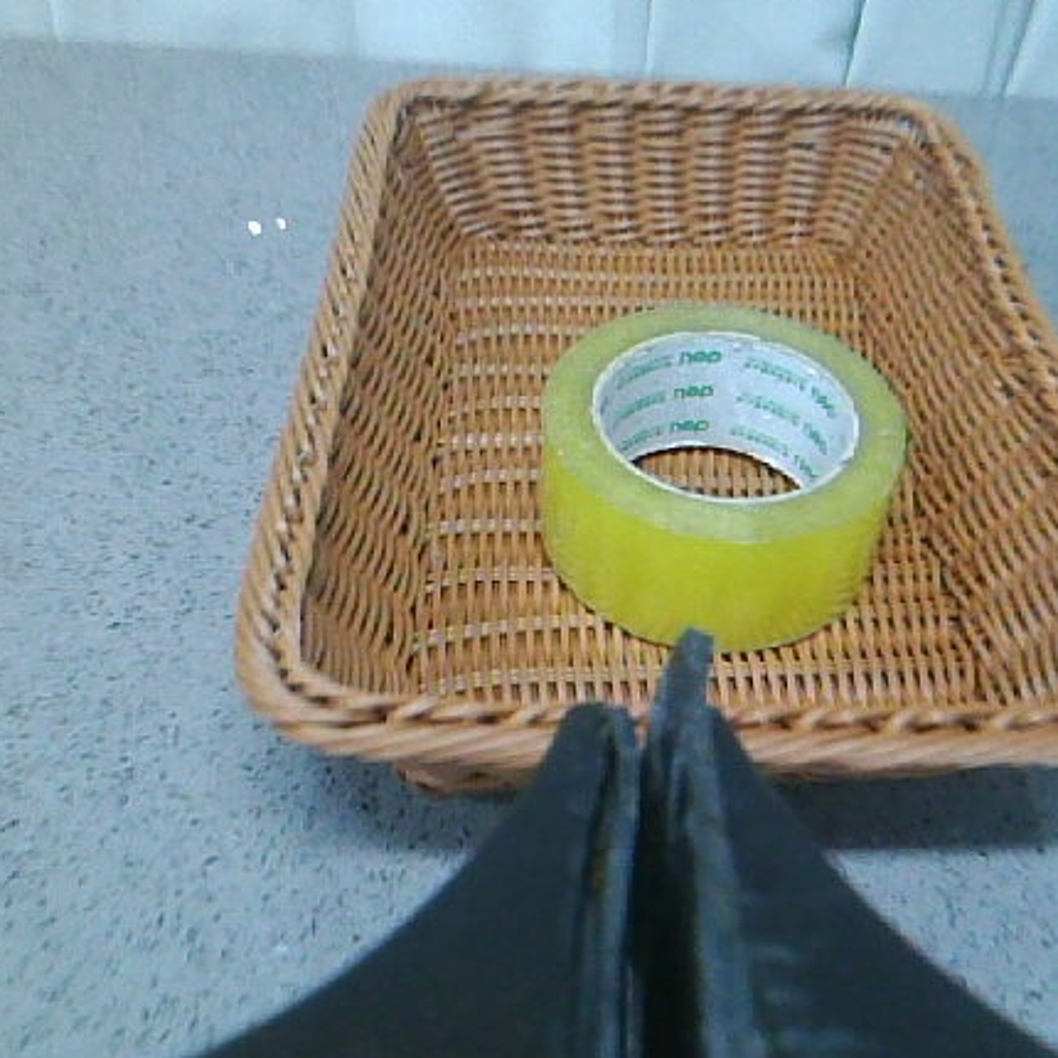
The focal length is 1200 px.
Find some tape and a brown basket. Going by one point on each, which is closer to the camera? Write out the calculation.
Tape: at (668, 559), depth ~ 33.2 cm
Brown basket: at (520, 215), depth ~ 52.3 cm
Comparison: 33.2 < 52.3
Closer to the camera: tape
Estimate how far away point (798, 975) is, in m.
0.071
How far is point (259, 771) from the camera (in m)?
0.333
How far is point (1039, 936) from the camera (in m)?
0.317
